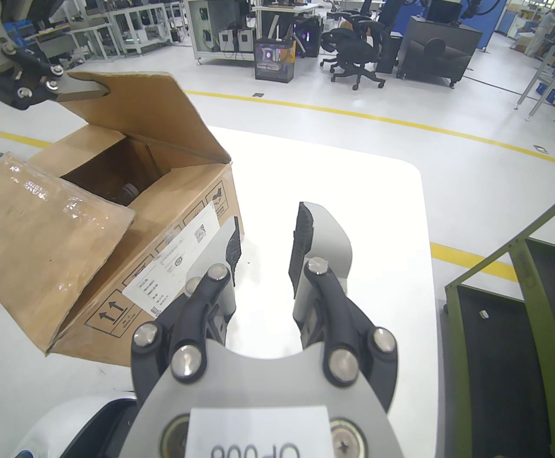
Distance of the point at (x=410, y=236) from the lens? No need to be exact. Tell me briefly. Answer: 381 millimeters from the camera.
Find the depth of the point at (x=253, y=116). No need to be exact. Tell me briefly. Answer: The point at (x=253, y=116) sits about 2053 millimeters away.
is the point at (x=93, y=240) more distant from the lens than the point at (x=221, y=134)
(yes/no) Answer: No
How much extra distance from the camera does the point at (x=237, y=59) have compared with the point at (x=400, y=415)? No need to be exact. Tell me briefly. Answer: Estimated 2736 millimeters.
